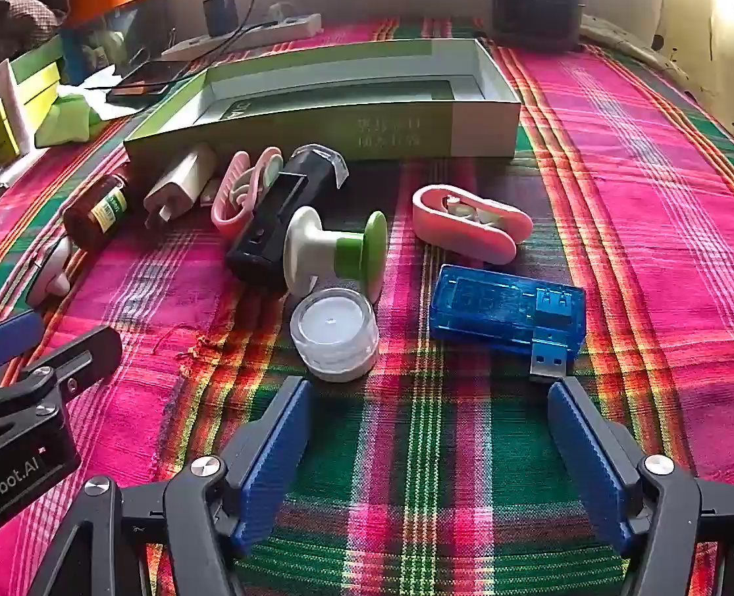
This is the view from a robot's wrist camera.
depth reading for the small jar at [334, 332]: 125 mm
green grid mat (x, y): No green grid mat in view
the point at [156, 431] range from camera: 124 mm
open box position in the image: [324, 116]
the point at [446, 379] distance from lens: 127 mm
the plaid cloth at [694, 169] depth: 194 mm
